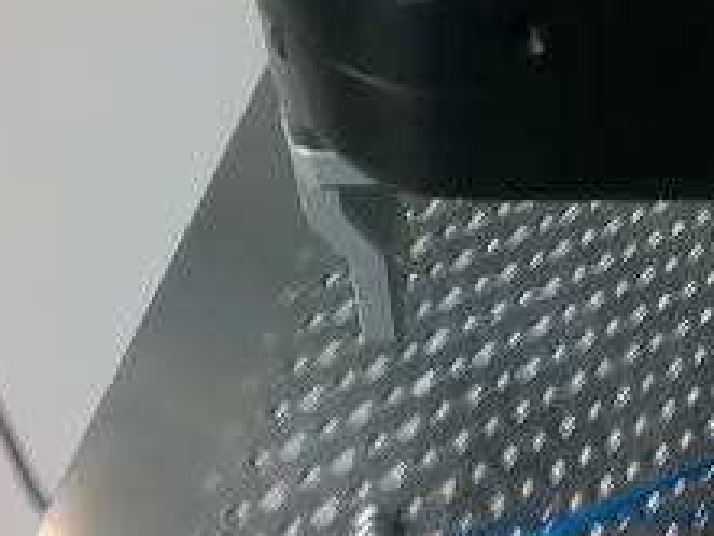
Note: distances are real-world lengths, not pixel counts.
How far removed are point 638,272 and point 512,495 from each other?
0.12 m

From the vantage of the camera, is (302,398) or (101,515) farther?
(302,398)

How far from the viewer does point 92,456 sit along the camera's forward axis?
375 mm

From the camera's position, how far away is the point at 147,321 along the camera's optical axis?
402 millimetres

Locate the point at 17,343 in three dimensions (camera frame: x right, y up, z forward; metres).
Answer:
(-0.132, -0.030, 0.410)

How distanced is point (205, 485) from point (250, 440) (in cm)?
2.3

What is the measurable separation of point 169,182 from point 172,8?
0.10 meters

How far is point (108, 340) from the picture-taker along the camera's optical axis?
410 mm

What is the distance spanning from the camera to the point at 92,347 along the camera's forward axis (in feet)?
1.34

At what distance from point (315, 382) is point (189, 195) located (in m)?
0.11

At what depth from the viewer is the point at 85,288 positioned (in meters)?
0.42

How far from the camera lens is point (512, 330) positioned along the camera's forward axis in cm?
40.9

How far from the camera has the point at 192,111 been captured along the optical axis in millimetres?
463

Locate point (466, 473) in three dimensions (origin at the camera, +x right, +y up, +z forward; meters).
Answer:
(0.042, -0.080, 0.379)

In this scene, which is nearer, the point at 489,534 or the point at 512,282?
the point at 489,534

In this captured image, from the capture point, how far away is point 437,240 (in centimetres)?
42.8
